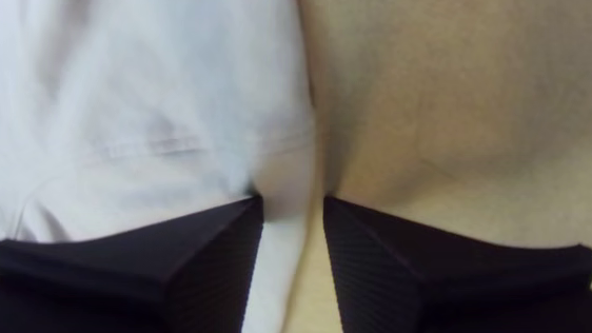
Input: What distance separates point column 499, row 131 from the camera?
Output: approximately 9.6cm
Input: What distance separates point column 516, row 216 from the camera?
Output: approximately 11.1cm
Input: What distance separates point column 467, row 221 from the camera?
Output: approximately 11.5cm
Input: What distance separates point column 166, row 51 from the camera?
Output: approximately 9.6cm
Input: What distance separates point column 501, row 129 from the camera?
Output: approximately 9.5cm
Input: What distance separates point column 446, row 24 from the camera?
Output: approximately 8.2cm
